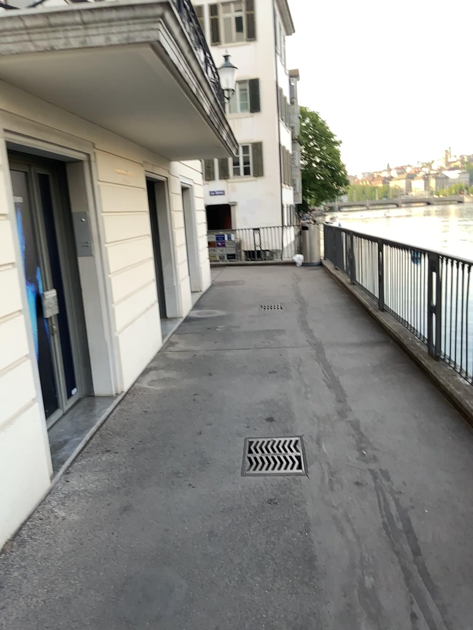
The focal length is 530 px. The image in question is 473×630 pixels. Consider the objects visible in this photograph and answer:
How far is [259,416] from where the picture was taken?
166 inches

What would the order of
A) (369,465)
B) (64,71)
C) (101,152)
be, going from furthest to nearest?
(101,152) > (369,465) > (64,71)

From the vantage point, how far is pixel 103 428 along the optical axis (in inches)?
161

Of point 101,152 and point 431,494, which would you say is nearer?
point 431,494

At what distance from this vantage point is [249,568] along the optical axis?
7.93ft

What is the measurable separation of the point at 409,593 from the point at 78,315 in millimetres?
3456

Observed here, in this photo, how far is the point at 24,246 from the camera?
322cm

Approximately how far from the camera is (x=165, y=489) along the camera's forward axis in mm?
3152

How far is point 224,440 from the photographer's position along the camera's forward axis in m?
3.80

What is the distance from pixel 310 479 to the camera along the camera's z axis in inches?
125

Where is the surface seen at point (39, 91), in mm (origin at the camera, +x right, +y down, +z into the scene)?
(-1220, -1370, 3236)

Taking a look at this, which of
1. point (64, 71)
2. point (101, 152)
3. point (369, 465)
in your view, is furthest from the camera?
point (101, 152)

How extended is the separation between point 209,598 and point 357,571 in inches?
26.3

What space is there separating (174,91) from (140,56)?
0.74m

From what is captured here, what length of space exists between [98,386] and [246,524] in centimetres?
244

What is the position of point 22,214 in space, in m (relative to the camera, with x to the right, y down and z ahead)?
(-1.31, -0.60, 3.19)

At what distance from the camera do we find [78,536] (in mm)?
2723

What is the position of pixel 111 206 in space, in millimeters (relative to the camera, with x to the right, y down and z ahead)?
(-1179, -992, 4891)

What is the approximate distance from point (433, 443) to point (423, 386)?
113 centimetres

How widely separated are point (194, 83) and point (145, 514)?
2770mm

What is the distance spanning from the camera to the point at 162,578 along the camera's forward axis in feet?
7.81

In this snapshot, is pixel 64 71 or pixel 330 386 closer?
pixel 64 71
